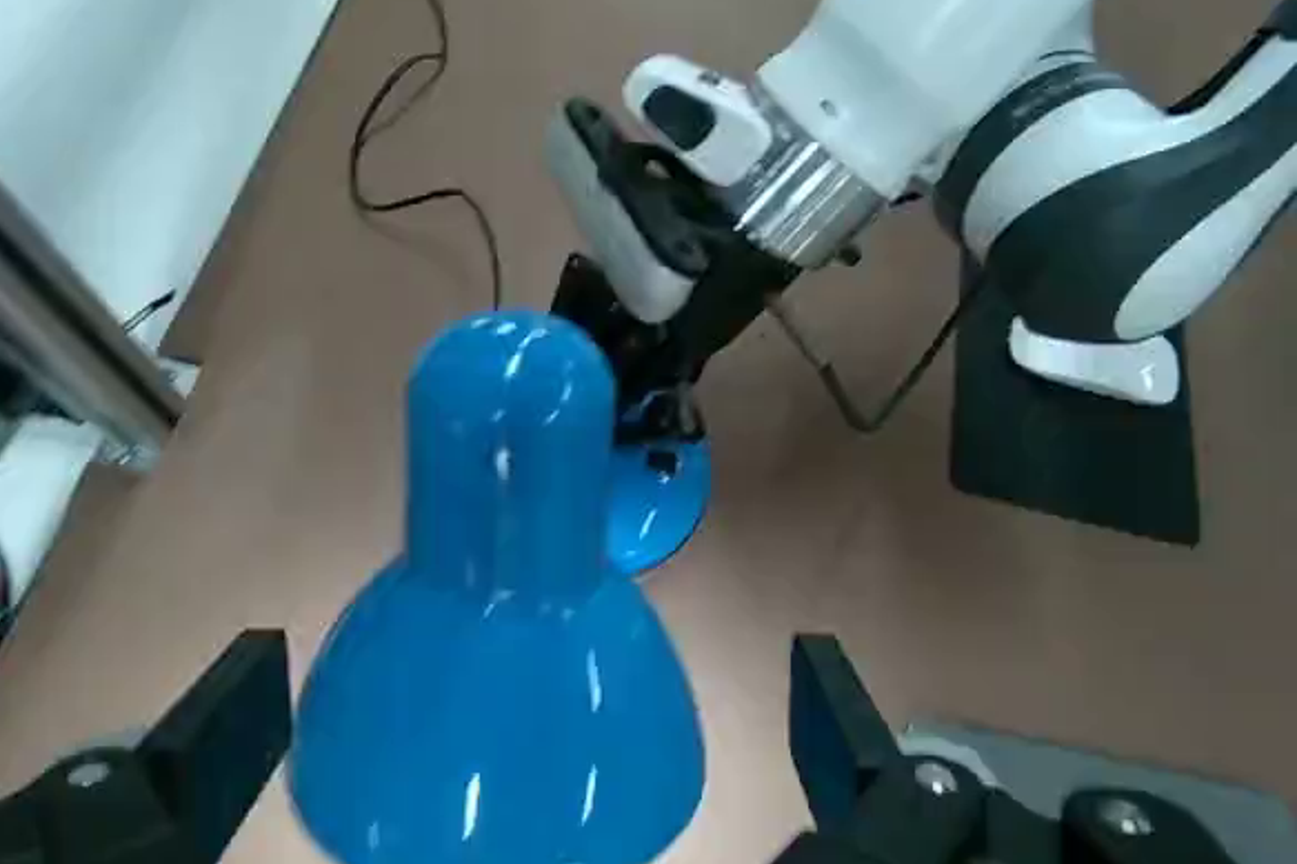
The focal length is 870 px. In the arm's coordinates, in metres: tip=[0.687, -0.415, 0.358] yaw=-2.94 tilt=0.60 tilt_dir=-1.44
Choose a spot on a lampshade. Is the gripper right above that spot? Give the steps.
Lampshade: at (498, 645)
Spot straight below the gripper: (545, 647)
Gap right in the image ≈ -0.008 m
Gap up in the image ≈ -0.003 m
Image right, in the arm's axes = (cos(yaw), sin(yaw)) = (cos(-2.94), sin(-2.94)) = (-0.980, -0.200)
Image up, in the arm's axes = (-sin(yaw), cos(yaw)) = (0.200, -0.980)
Move = gap right × image right + gap up × image up = -0.008 × (-0.980, -0.200) + (-0.003) × (0.200, -0.980) = (0.007, 0.005) m
Goal = tip + move = (0.687, -0.415) + (0.007, 0.005) = (0.694, -0.410) m
Length of the move = √(0.007² + 0.005²) = 0.009 m
Lined up (within 0.02 m)? 0.009 < 0.02, so yes
